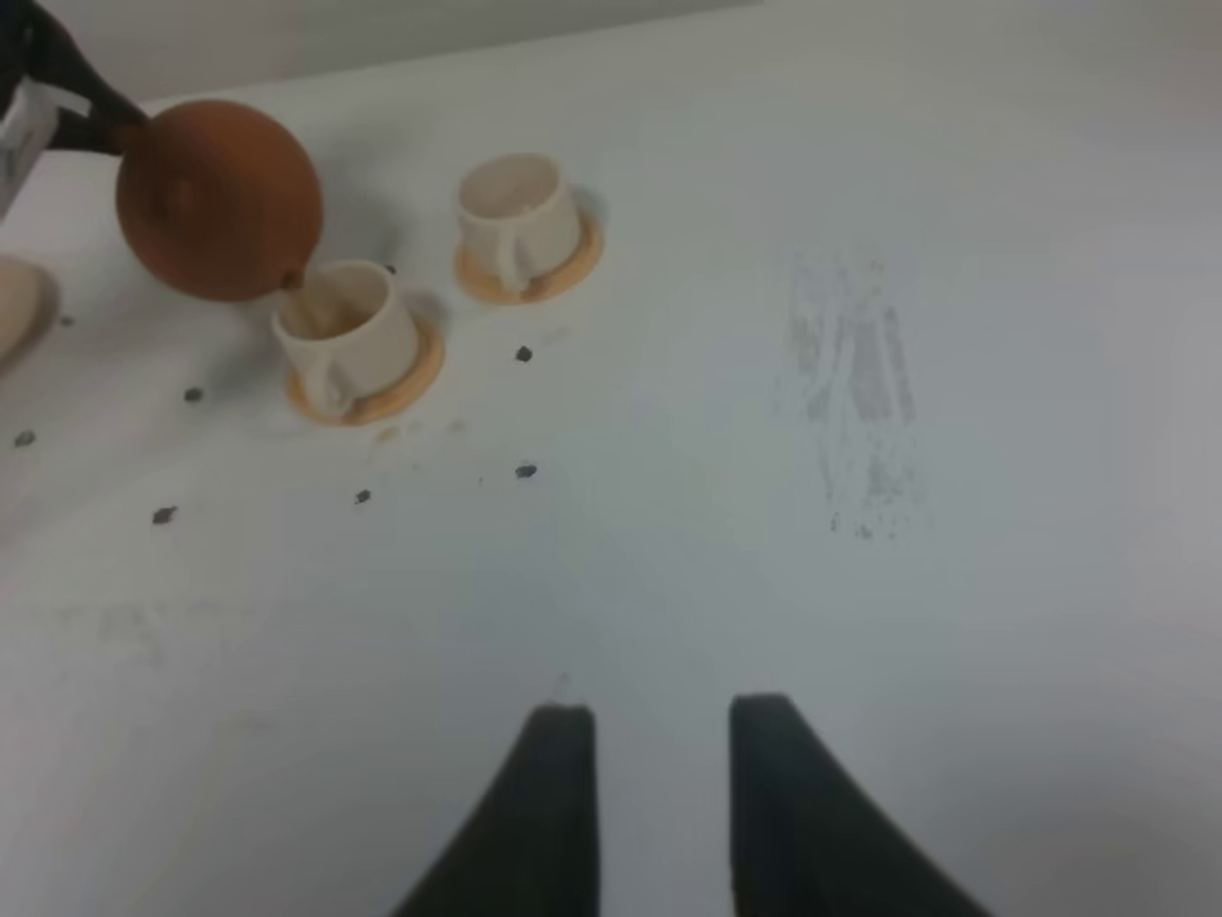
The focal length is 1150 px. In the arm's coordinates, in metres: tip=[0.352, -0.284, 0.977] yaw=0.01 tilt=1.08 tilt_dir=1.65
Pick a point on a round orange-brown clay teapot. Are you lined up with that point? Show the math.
Round orange-brown clay teapot: at (218, 195)
Going straight down, the gripper lands: below the image
Error right in the image ≈ -0.179 m
Error up in the image ≈ 0.323 m
Image right, in the arm's axes = (cos(yaw), sin(yaw)) = (cos(0.01), sin(0.01)) = (1.000, 0.010)
Image up, in the arm's axes = (-sin(yaw), cos(yaw)) = (-0.010, 1.000)
Move = error right * image right + error up * image up = -0.179 * (1.000, 0.010) + 0.323 * (-0.010, 1.000) = (-0.182, 0.321) m
Goal = tip + move = (0.352, -0.284) + (-0.182, 0.321) = (0.170, 0.037) m
Distance to move = sqrt((-0.182)^2 + 0.321^2) = 0.369 m
Lined up (within 0.02 m)? 0.369 >= 0.02, so no
